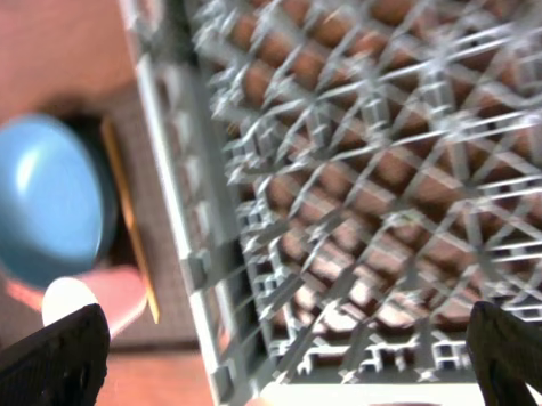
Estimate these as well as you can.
> What lateral correction lines the TCP up with the pink cup at (112, 287) in cm? Count left as positive.
17.6
> What's the z-distance of the pink cup at (112, 287) from the camera in cm?
38.4
